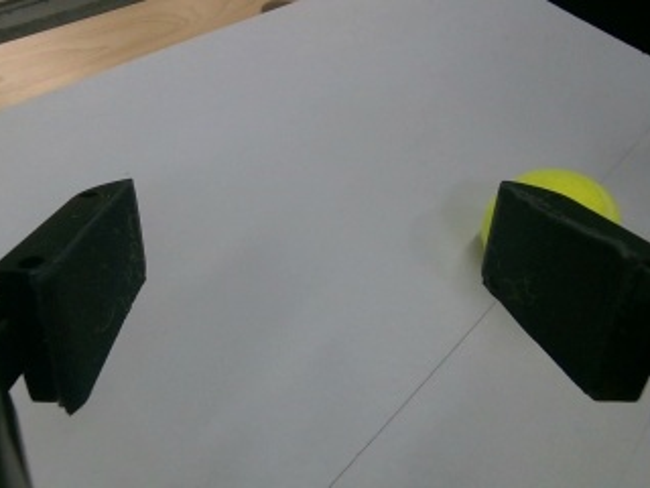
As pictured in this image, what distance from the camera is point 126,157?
10.63 inches

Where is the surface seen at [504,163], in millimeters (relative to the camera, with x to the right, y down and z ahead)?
(131, -59, 337)

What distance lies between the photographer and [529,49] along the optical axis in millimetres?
439

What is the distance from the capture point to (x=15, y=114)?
0.893 ft

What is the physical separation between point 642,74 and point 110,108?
48.7cm

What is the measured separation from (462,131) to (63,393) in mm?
334

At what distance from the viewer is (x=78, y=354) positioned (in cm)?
7.2

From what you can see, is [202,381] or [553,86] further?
[553,86]

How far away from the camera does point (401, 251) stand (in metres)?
0.271

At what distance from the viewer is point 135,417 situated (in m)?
0.186

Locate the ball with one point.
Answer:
(569, 188)

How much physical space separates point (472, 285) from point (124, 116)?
25.0 cm

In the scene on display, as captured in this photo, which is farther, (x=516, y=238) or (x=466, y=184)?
(x=466, y=184)

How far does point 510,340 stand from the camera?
0.827 ft

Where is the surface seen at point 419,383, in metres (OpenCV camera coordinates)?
(0.047, 0.070, 0.225)

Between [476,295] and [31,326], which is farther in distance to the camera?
[476,295]

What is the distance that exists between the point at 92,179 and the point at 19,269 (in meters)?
0.218

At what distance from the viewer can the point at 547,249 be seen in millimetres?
87
